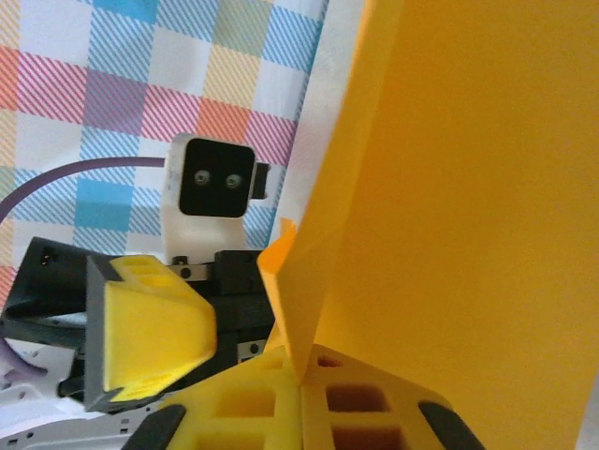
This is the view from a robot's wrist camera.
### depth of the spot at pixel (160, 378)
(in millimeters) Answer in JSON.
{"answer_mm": 125}

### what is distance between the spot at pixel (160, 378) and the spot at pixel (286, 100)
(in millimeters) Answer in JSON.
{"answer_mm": 614}

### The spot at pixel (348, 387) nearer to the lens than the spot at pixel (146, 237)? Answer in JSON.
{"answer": true}

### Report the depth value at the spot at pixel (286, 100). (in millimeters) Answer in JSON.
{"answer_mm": 671}

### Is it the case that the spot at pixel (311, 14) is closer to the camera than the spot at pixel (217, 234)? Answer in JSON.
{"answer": false}

